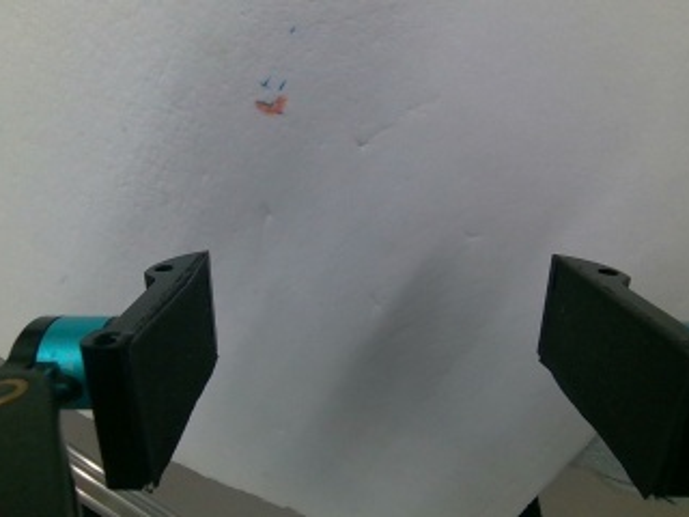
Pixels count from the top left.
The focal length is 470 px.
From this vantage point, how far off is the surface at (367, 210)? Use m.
0.14

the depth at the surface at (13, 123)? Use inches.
6

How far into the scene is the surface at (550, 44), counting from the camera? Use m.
0.13

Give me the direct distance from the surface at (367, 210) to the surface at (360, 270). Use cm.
2

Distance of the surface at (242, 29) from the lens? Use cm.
13

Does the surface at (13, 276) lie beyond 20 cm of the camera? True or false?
False

